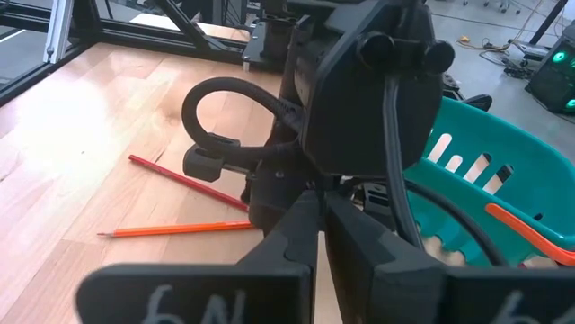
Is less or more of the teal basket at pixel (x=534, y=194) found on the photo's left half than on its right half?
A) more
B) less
B

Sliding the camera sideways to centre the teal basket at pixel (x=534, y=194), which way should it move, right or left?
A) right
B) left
A

